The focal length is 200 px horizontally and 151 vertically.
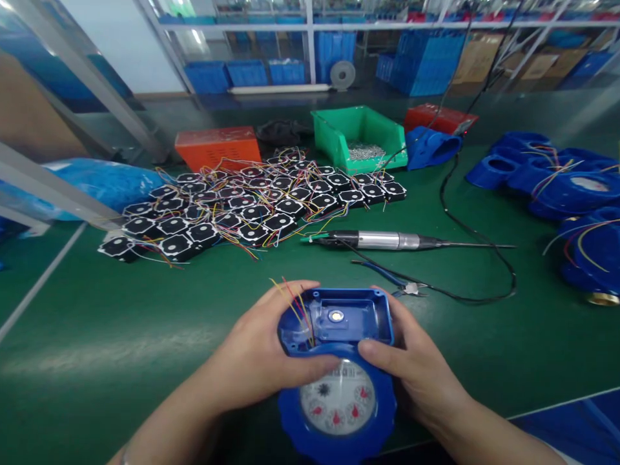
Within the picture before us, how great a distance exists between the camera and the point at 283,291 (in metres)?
0.19

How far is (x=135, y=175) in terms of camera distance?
1.451 ft

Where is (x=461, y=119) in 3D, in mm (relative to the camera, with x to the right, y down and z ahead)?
(384, -380, 485)

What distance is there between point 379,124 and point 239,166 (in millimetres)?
365

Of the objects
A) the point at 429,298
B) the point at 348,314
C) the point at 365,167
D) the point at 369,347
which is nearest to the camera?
the point at 369,347

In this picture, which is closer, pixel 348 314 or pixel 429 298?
pixel 348 314

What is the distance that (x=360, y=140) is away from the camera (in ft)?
1.98

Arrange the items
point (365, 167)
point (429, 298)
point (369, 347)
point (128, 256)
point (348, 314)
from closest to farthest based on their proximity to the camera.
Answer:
point (369, 347)
point (348, 314)
point (429, 298)
point (128, 256)
point (365, 167)

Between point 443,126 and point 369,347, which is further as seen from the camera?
point 443,126

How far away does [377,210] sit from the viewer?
40.7 centimetres

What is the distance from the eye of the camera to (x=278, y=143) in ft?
2.06

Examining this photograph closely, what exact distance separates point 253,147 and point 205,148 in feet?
0.31

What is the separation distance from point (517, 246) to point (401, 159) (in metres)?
0.33

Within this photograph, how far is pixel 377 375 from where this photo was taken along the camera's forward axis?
150 mm

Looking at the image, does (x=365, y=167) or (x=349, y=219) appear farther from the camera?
(x=365, y=167)

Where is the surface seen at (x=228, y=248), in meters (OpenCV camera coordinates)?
(-0.136, 0.036, 0.360)

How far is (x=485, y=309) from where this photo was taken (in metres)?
0.26

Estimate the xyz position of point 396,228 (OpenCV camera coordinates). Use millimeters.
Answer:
(165, -9, 375)

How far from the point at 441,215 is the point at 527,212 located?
0.600 feet

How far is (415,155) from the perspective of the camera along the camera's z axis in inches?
18.33

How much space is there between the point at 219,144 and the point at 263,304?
0.45 meters

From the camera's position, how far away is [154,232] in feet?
1.23

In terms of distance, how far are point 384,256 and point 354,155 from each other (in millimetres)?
339
